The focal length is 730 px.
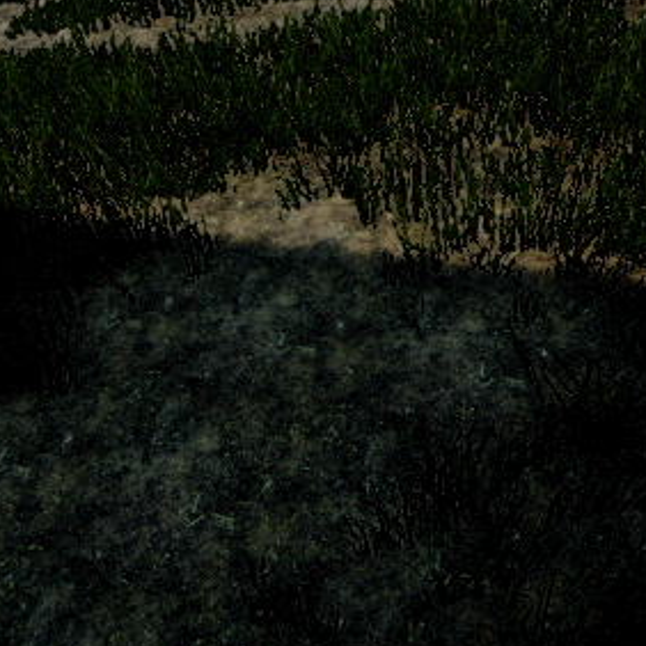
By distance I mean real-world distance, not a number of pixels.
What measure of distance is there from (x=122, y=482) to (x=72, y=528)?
269 millimetres

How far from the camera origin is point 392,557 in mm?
2765

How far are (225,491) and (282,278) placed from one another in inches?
55.7

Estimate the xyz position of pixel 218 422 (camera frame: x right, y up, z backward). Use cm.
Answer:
(-47, -45, -336)

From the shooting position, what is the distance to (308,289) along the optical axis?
400 centimetres

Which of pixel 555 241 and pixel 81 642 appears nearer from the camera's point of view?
pixel 81 642

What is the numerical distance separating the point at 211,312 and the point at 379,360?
99 centimetres

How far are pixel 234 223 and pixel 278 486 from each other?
204cm

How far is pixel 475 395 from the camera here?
3.31m

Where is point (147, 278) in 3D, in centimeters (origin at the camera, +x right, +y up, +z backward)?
(-102, 27, -425)

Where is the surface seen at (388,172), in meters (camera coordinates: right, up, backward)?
(0.43, 1.00, -4.83)

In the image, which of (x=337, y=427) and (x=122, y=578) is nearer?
(x=122, y=578)

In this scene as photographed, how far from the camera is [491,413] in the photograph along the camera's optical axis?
127 inches

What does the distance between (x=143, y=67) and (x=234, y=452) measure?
3.88 meters

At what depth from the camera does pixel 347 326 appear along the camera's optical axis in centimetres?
375

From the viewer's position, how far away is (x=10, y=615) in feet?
9.05

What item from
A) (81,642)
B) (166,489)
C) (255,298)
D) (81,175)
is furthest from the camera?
(81,175)

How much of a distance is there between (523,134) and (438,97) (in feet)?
3.16

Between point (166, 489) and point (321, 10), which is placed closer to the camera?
point (166, 489)

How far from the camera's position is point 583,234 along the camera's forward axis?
4092 millimetres

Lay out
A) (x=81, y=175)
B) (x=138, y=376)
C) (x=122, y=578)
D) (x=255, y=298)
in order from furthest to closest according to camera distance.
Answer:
(x=81, y=175) > (x=255, y=298) > (x=138, y=376) > (x=122, y=578)

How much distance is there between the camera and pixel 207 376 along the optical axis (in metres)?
3.58

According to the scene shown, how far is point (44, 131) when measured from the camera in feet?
17.1
